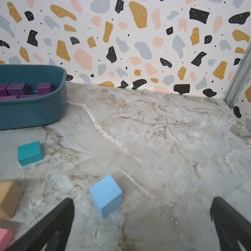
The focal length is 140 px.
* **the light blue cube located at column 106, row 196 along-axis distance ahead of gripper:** 4.9 cm
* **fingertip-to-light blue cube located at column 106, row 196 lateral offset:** 4.4 cm left
